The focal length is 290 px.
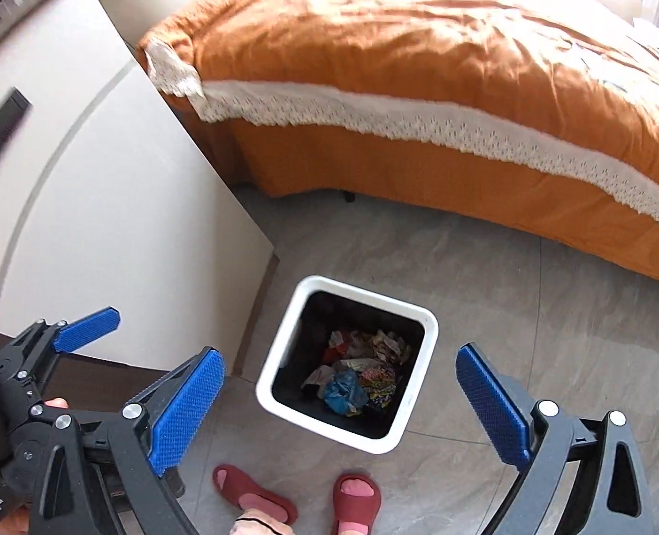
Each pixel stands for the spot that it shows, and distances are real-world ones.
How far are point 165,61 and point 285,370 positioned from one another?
0.57 meters

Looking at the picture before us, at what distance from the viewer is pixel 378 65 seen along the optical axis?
1.079 feet

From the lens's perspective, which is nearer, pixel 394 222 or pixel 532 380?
pixel 532 380

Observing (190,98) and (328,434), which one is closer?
(328,434)

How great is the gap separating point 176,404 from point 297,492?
70.9cm

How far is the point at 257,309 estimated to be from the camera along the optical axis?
0.73m

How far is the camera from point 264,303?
749 mm

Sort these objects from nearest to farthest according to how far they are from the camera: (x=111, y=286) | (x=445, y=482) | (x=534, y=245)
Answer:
1. (x=111, y=286)
2. (x=445, y=482)
3. (x=534, y=245)

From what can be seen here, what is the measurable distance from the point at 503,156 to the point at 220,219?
492 millimetres

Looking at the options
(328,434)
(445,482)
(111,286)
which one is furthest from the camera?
(445,482)

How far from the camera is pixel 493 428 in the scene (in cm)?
7.1

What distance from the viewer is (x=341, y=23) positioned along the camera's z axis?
1.068 ft

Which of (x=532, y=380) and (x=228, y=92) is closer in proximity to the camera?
(x=228, y=92)

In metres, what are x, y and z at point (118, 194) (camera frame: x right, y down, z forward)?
(-0.249, -0.086, 0.265)

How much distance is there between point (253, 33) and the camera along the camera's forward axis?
1.183 ft

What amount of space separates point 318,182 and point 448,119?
0.35 metres

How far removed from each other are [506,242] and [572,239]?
20.8cm

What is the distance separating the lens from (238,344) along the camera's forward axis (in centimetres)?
62.7

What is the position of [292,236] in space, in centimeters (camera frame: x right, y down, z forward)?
(-10.4, -8.8, 81.2)

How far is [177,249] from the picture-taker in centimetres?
38.9

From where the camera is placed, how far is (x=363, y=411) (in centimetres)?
52.6

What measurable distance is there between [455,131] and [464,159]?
2.59 inches

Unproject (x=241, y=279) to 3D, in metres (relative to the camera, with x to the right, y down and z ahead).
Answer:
(-0.185, 0.025, 0.589)
